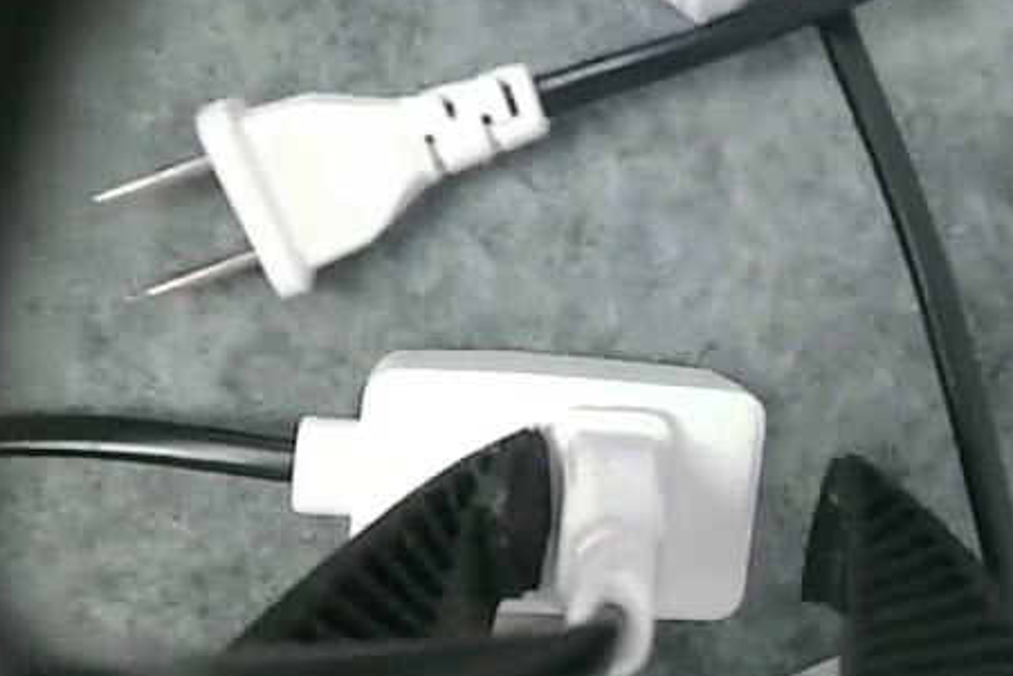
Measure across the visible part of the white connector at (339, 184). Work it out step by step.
Real span ≈ 2.0 cm
Edges: (283, 99), (374, 238)
Span in pixels = √((374 − 283)² + (238 − 99)²) = 166 px
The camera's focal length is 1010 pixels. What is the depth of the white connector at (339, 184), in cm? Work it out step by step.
Depth = focal length × real span ÷ span in pixels = 1010 × 2.0 ÷ 166 = 12.2 cm
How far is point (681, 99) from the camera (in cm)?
13.8
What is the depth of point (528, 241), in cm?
14.0
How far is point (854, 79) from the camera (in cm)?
13.4
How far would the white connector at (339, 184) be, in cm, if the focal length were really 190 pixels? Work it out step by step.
Depth = focal length × real span ÷ span in pixels = 190 × 2.0 ÷ 166 = 2.3 cm
